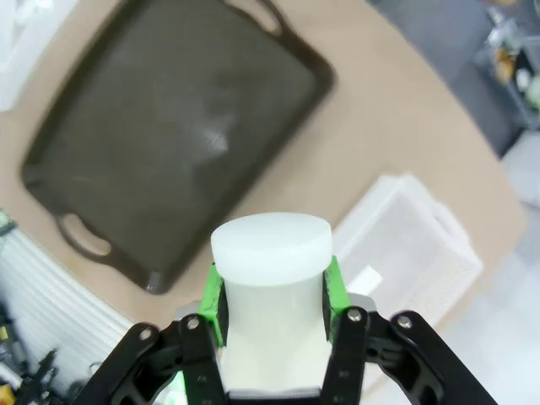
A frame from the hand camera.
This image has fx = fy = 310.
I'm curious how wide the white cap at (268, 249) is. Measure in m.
Approximately 0.048 m.
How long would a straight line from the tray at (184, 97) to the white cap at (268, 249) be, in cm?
About 31.0 cm, straight-line.
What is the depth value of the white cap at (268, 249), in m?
0.109 m.
